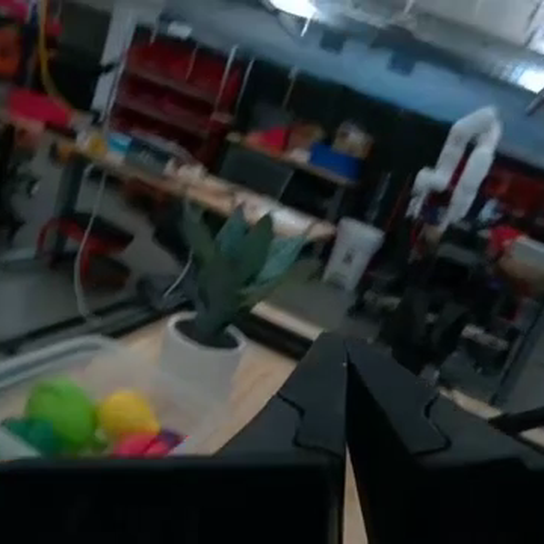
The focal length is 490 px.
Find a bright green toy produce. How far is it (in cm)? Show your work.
Pixel: (58, 405)
Endpoints: (34, 387), (94, 433)
Size in pixels = √((94 - 34)² + (433 - 387)²) = 76 px
True size ≈ 6.6 cm
Depth = focal length × true size / size in pixels = 490 × 6.6 / 76 = 42.6 cm
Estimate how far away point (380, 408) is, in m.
0.073
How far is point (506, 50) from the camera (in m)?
4.061
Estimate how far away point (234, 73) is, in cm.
489.4
